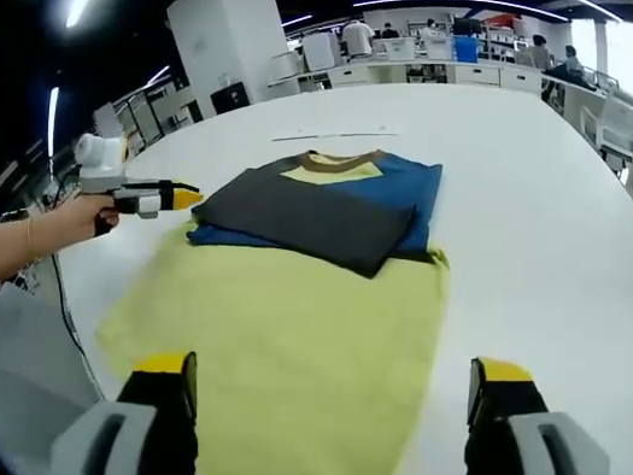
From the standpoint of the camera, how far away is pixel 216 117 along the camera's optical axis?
4.331ft

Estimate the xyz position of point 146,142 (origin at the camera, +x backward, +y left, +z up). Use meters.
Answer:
(-5.143, 4.400, 2.429)

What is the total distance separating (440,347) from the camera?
0.145 meters

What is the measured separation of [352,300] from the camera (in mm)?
194

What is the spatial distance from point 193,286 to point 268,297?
0.327ft

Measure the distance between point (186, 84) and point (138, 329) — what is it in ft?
11.754

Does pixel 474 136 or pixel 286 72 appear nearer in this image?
pixel 474 136

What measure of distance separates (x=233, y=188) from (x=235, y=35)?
281.4 centimetres

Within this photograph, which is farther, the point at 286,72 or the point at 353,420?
the point at 286,72

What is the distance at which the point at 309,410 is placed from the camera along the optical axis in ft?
0.446

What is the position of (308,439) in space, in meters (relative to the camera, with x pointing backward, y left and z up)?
(-0.121, 0.007, -0.125)

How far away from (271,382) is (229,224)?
0.216 meters

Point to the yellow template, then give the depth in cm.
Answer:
(289, 355), 17.1 cm

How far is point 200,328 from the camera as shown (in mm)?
208

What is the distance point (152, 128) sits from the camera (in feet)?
16.928

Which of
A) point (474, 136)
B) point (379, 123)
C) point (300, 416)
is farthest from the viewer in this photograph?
point (379, 123)

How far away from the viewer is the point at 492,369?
0.075 m

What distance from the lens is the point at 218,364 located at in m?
0.176
